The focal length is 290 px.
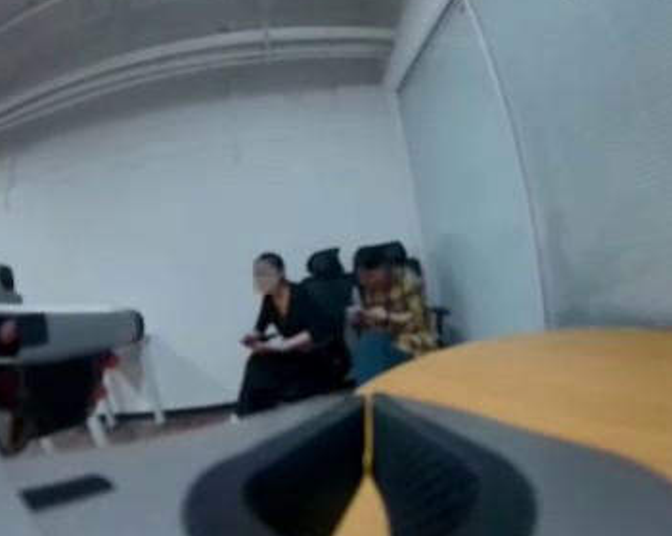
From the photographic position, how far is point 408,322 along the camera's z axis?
61.12 inches

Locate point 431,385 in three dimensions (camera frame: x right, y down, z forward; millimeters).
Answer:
(222, 282, 634)

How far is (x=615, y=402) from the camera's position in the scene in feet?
1.132

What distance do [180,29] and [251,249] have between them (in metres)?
2.081

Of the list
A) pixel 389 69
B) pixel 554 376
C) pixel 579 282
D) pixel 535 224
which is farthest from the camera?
pixel 389 69

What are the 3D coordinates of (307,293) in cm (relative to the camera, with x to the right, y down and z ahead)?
(-16.6, 14.9, 165.5)

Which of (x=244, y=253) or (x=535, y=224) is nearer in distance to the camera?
(x=535, y=224)

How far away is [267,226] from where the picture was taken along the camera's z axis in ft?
7.270

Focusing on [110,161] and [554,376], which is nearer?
[554,376]

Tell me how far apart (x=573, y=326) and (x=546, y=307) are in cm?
14.5

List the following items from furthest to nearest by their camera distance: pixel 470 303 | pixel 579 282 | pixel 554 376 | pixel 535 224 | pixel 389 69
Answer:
pixel 389 69
pixel 470 303
pixel 535 224
pixel 579 282
pixel 554 376

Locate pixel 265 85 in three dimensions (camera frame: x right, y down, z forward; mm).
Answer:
(-641, -1569, 2220)

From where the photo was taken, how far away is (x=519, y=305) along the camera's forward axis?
1.175 meters

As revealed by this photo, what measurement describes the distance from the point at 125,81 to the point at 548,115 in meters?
2.728

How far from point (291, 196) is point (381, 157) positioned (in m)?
0.806

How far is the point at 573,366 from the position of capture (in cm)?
51.9

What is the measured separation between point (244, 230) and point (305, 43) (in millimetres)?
1498

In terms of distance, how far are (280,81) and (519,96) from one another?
80.13 inches

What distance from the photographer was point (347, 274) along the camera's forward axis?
75.16 inches

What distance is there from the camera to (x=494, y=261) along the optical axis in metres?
1.316

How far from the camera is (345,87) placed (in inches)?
89.04

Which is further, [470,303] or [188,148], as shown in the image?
[188,148]

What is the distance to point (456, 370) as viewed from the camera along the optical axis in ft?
2.247
